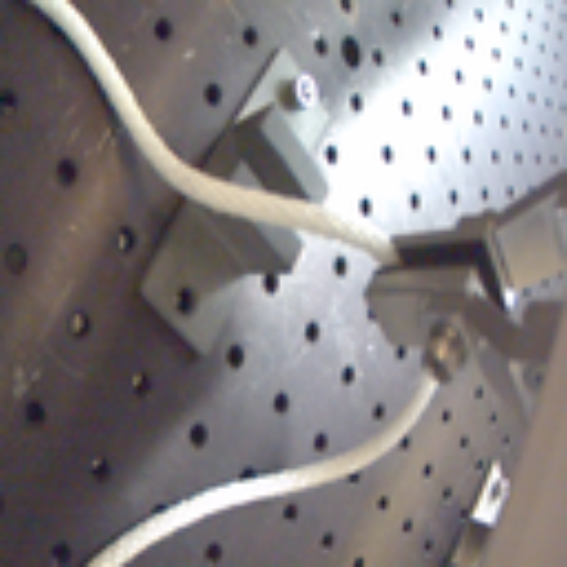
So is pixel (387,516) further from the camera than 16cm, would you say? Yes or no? yes
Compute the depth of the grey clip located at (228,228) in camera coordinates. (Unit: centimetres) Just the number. 14.5
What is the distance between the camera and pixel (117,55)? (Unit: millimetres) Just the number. 133
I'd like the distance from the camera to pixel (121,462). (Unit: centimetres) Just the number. 13.8
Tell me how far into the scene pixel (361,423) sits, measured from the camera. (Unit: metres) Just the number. 0.199
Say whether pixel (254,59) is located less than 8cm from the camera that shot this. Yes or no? no
